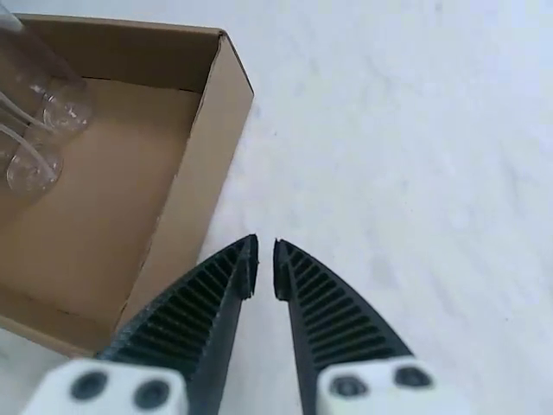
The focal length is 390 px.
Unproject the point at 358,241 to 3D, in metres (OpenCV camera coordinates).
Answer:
(0.044, 0.020, 0.199)

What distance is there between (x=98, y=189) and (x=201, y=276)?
0.523ft

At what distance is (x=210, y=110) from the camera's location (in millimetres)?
187

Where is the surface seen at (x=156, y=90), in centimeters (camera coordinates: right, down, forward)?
(-7.6, -7.4, 25.9)

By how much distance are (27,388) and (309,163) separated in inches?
7.97

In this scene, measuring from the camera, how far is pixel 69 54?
0.795 feet

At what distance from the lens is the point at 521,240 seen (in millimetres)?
181

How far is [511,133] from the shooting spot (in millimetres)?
197

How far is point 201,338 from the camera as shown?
0.302 feet

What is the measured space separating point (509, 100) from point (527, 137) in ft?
0.07

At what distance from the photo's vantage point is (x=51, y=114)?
0.853 ft

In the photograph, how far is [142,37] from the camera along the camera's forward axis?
0.20 meters

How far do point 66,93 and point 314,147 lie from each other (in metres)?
0.17

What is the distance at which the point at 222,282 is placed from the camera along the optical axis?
0.388 ft

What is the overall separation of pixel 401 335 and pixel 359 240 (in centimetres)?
4.8

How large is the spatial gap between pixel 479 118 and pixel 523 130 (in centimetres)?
2.1

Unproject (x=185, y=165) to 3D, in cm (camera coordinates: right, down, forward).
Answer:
(-3.9, -1.7, 17.6)

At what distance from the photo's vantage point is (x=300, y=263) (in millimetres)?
124
